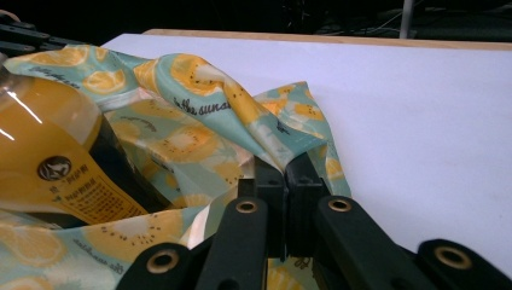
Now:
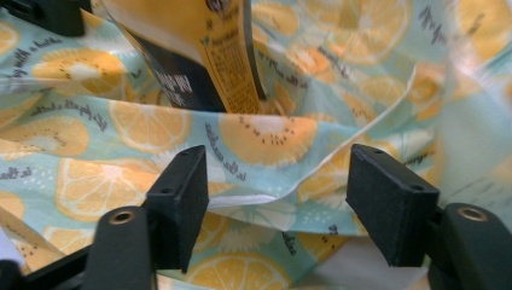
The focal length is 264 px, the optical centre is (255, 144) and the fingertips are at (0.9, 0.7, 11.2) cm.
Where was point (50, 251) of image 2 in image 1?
out of view
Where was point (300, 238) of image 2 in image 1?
out of view
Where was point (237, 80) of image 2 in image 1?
[112, 212]
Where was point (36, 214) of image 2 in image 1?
out of view
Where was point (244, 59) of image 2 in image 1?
[116, 194]
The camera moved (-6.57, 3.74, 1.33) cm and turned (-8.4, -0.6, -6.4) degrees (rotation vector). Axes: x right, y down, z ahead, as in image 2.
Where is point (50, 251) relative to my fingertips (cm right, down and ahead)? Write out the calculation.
In image 1: out of view, so can't triangulate
Depth by eye ≈ 10.5 cm
Right of the camera ≈ -8.3 cm
Down from the camera ≈ 4.3 cm
From the fingertips = (right, down, depth) − fingertips = (-8.3, 4.3, 10.5) − (0.9, 0.7, 11.2) = (-9.2, 3.6, -0.7) cm
Would the fingertips close on that exact spot? no
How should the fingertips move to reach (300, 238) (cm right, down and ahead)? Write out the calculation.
In image 1: out of view, so can't triangulate
Depth by eye ≈ 12.9 cm
Right of the camera = (x − centre x) × depth / focal length = (300 − 255) × 12.9 / 264 = 2.2 cm
Down from the camera = (y − centre y) × depth / focal length = (238 − 144) × 12.9 / 264 = 4.6 cm
From the fingertips = (right, down, depth) − fingertips = (2.2, 4.6, 12.9) − (0.9, 0.7, 11.2) = (1.3, 3.9, 1.7) cm
Would the fingertips close on that exact spot? no
